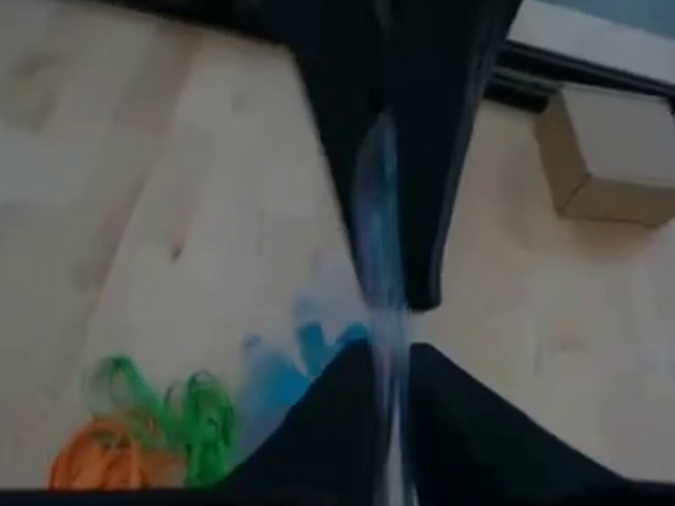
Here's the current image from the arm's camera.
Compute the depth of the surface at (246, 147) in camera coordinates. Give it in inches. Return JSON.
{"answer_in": 18.9}
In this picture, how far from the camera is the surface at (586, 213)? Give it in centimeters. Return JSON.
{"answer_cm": 50.9}
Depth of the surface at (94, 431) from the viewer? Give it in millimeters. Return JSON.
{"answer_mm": 331}
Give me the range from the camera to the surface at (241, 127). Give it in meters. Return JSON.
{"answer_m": 0.490}
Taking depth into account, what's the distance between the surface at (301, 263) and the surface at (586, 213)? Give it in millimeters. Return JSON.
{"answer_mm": 253}
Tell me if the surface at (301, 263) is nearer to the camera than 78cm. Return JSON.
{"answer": true}
